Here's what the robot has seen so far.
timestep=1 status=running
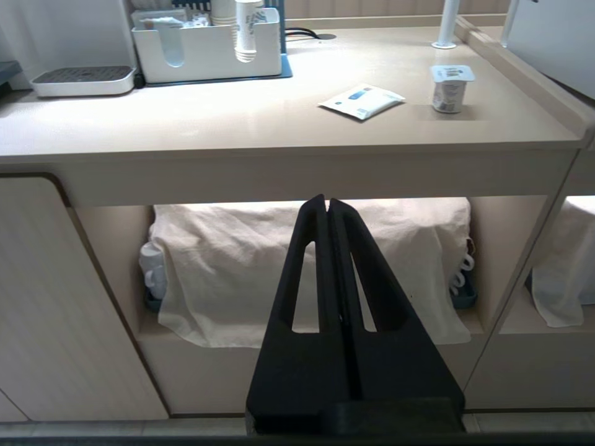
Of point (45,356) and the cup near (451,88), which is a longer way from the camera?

point (45,356)

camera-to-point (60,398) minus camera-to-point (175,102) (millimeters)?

323 mm

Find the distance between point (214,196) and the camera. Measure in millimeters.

655 mm

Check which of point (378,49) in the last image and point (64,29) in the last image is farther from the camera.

point (378,49) in the last image

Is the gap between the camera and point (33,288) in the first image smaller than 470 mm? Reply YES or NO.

NO

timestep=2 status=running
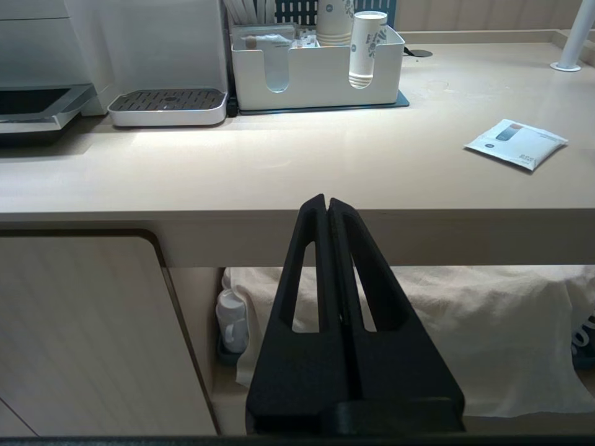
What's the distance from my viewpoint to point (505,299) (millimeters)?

768 mm

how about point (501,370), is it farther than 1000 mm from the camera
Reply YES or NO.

NO

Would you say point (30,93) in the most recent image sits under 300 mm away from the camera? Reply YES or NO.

NO

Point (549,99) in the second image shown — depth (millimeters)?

729 mm

